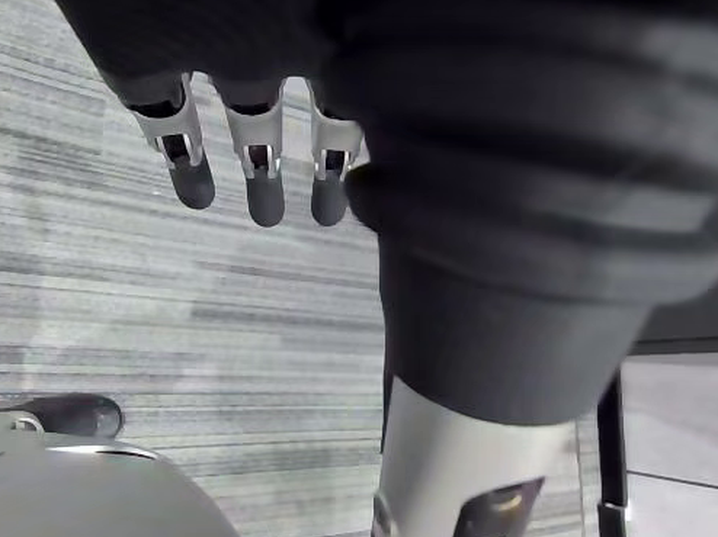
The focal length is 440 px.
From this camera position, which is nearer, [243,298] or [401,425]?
[401,425]

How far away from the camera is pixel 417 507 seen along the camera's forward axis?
0.276ft

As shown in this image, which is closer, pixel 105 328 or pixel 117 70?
pixel 117 70

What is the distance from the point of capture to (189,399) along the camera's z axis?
0.583 metres

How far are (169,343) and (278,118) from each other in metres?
0.500

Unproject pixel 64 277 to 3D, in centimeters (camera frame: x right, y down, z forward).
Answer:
(-35.9, 1.2, 52.5)

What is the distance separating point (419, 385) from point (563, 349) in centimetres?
2.4

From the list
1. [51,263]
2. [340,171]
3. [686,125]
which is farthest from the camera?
[51,263]

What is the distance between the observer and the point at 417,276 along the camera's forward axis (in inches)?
2.63

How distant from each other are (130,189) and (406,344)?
60.1 centimetres

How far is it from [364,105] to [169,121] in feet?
0.326

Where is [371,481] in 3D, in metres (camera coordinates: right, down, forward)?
(0.020, 0.347, 0.706)

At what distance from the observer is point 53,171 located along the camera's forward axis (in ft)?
1.755

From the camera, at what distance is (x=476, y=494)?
79 mm

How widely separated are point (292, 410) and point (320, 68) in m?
0.642

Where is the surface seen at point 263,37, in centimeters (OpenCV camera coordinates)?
(-1.7, -4.1, 7.8)

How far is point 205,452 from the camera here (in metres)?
0.588

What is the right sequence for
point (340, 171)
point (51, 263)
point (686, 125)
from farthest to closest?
1. point (51, 263)
2. point (340, 171)
3. point (686, 125)

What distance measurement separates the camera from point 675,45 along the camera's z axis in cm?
4.6

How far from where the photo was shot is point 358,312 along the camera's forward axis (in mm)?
731

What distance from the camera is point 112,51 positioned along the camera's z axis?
87 mm

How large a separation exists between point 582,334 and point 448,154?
0.031 meters

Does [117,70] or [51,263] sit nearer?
[117,70]
